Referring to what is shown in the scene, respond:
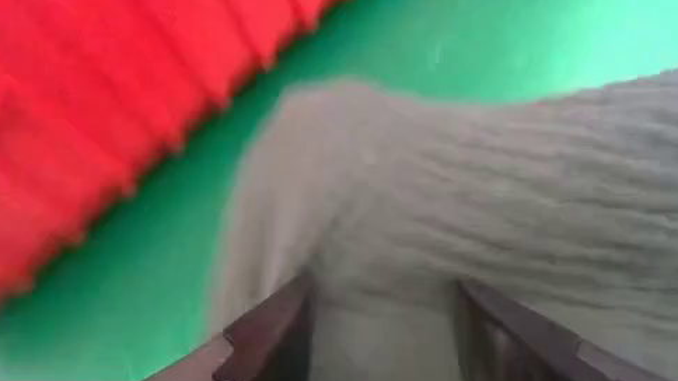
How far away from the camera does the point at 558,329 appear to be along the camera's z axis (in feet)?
0.245

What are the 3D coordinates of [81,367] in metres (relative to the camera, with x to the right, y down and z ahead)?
(-0.114, 0.078, 0.192)

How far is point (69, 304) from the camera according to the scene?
0.213 meters

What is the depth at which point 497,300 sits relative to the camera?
88mm

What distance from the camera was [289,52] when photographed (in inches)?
10.42

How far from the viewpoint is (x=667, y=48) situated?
19.3cm

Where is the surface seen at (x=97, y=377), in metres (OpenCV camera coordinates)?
(-0.104, 0.081, 0.187)

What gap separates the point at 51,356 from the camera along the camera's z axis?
7.87 inches

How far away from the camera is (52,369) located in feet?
0.642

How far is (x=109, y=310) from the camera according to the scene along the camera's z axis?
0.670 feet

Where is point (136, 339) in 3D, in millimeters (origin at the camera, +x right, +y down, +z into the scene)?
(-89, 65, 191)

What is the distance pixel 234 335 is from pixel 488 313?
0.149 feet

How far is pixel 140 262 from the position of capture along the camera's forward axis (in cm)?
21.4
